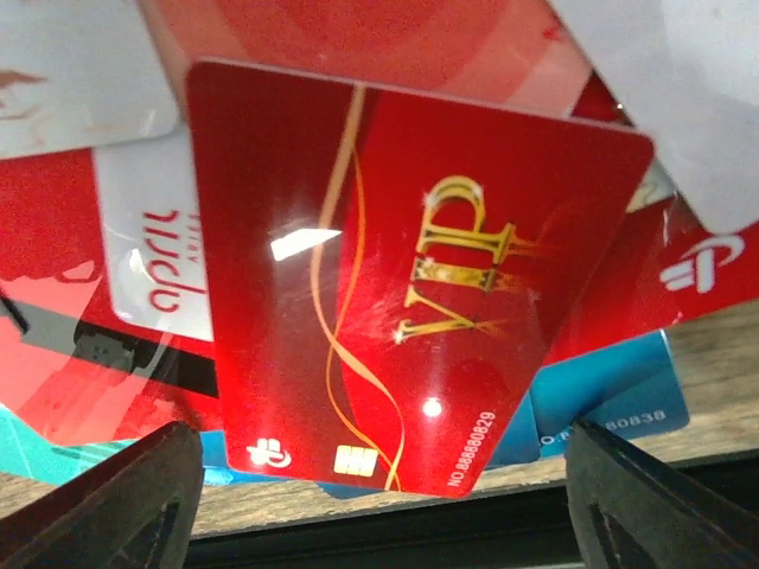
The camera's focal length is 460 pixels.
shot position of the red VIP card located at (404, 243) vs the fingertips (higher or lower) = higher
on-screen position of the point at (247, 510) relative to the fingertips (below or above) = below
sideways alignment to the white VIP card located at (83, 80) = left: 3.5cm
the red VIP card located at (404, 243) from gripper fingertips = 5.1cm
